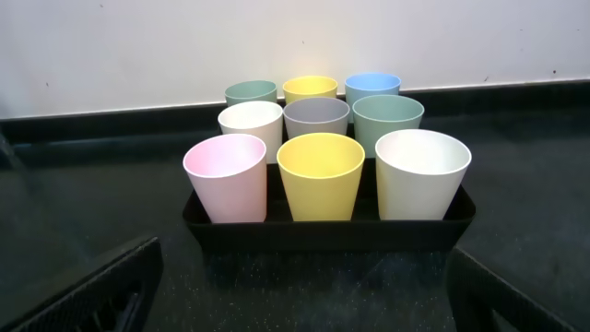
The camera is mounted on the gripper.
Q1. distance the pink cup located at x=227, y=175 and the wall located at x=276, y=37
A1. About 31.6 cm

Q2. distance the spot at pixel x=295, y=29 and the black tray located at x=322, y=233
A2. About 34.4 cm

Q3. distance the spot at pixel x=332, y=140 and the spot at pixel x=425, y=17
A3. About 31.5 cm

Q4. distance the spot at pixel x=476, y=291 and the spot at pixel x=538, y=263
A4. About 24.3 cm

